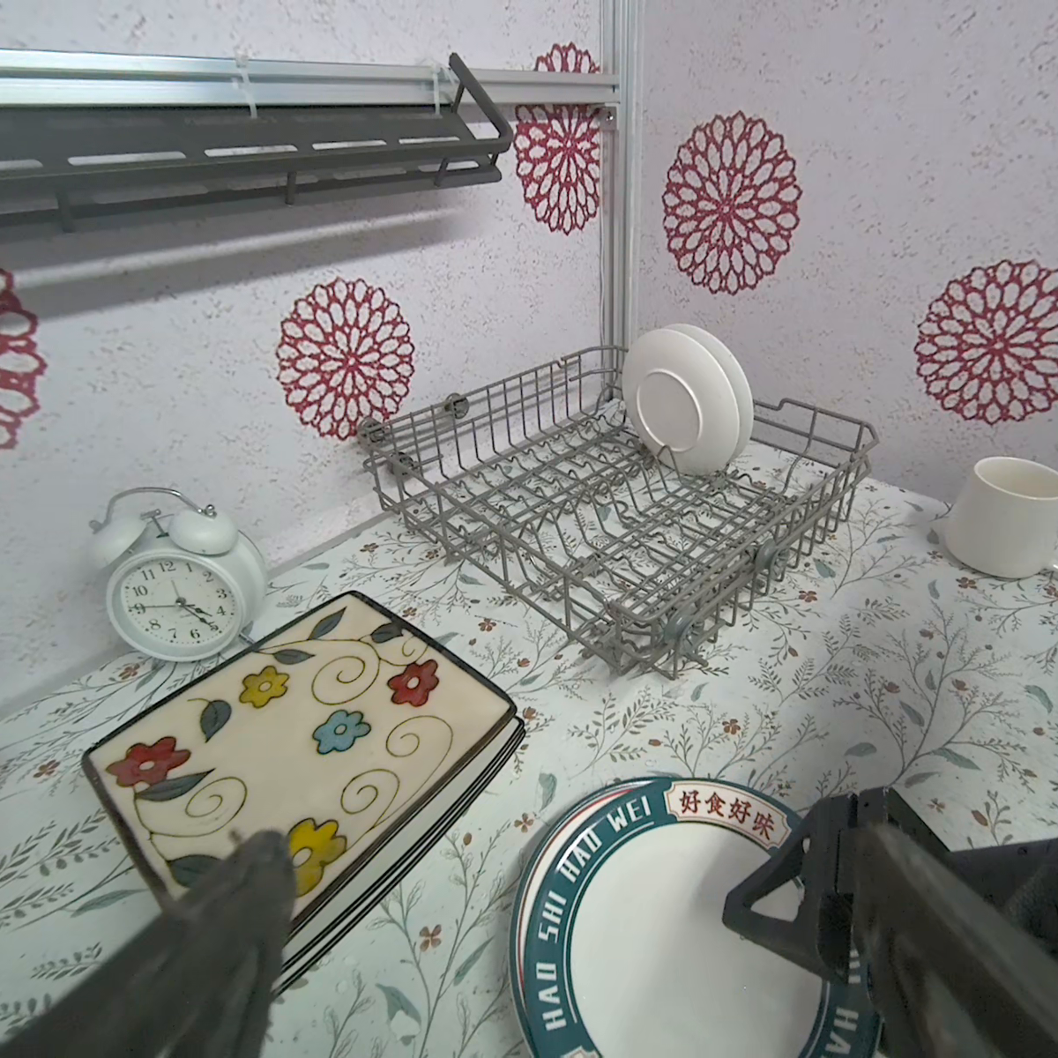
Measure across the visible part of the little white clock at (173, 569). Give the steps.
Actual span: about 13.1 cm
Endpoints: (115, 628), (227, 516)
Span in the image = sqrt((227 - 115)^2 + (628 - 516)^2) = 158 px
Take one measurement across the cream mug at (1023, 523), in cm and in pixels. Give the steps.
Actual span: about 11.3 cm
Endpoints: (1023, 459), (1023, 577)
Span in the image = 577 - 459 = 118 px
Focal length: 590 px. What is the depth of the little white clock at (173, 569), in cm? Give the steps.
Depth = focal length * actual span / span in the image = 590 * 13.1 / 158 = 48.9 cm
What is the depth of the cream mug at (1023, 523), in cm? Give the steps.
Depth = focal length * actual span / span in the image = 590 * 11.3 / 118 = 56.5 cm
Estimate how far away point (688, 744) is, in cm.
45.3
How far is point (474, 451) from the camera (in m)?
0.830
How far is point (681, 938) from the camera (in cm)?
33.7
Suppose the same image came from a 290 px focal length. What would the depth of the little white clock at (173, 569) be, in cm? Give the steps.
Depth = focal length * actual span / span in the image = 290 * 13.1 / 158 = 24.0 cm
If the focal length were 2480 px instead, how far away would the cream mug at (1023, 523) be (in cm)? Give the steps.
Depth = focal length * actual span / span in the image = 2480 * 11.3 / 118 = 237.5 cm
